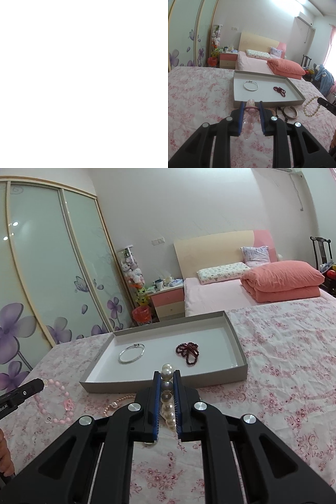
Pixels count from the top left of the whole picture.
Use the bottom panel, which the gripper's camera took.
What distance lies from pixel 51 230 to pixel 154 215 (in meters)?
1.41

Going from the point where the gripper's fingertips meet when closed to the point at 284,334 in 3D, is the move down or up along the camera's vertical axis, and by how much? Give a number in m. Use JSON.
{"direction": "up", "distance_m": 0.039}

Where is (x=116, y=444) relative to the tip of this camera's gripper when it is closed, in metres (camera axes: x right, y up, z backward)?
(-0.021, -0.008, 0.077)

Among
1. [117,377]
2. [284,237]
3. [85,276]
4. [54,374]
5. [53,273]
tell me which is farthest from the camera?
[284,237]

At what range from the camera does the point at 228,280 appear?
1.66 meters

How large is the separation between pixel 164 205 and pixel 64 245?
56.95 inches

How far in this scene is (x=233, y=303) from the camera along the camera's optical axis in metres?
1.17

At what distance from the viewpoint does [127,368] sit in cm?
34.9

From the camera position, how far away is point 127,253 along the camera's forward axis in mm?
1936

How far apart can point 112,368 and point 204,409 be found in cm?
32.6

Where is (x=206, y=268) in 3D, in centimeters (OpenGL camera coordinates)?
(53.5, 93.4, -202.7)

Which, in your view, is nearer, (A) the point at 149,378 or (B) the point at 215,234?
(A) the point at 149,378

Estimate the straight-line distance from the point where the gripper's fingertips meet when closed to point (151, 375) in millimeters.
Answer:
186

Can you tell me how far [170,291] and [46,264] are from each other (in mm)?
1478

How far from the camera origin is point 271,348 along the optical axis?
0.27m

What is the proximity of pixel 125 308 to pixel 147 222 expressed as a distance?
131.2 centimetres

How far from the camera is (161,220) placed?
179.8 centimetres

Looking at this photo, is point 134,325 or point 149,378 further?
point 134,325

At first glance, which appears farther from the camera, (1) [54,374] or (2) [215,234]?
(2) [215,234]

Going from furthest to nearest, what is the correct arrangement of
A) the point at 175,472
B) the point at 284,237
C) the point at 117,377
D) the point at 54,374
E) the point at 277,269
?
the point at 284,237
the point at 277,269
the point at 54,374
the point at 117,377
the point at 175,472

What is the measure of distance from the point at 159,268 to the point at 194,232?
0.74 m

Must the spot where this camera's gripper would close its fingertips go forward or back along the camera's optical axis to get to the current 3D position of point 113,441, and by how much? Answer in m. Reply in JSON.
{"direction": "back", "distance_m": 0.076}

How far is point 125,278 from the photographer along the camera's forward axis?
7.561ft

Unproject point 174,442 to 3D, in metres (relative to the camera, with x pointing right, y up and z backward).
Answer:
(0.008, -0.142, -0.178)

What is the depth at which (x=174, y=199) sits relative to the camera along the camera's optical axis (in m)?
1.61

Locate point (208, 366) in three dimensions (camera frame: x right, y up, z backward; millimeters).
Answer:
(75, -55, -286)

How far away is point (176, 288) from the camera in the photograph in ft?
6.42
